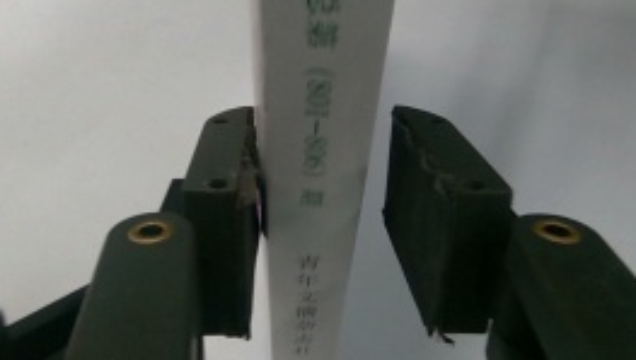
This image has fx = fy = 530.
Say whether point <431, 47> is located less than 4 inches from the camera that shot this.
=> No.
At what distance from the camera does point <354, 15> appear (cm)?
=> 7.2 centimeters.
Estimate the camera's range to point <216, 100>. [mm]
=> 240 millimeters.
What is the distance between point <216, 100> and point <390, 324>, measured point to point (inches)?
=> 5.1 inches.
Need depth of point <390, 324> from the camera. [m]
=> 0.168 meters.
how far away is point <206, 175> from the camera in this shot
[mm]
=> 81 millimeters.
